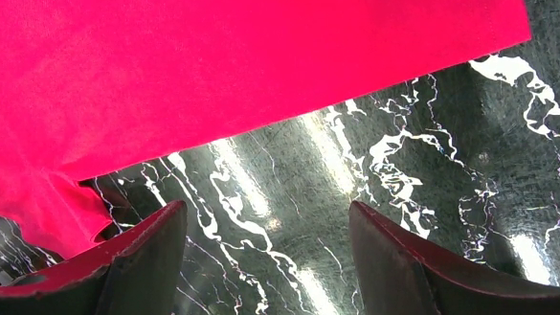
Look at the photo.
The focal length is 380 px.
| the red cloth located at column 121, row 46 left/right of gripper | left |
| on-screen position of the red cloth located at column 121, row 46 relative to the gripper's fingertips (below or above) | above |
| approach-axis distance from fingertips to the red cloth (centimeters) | 17 |
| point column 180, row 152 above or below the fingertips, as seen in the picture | above |
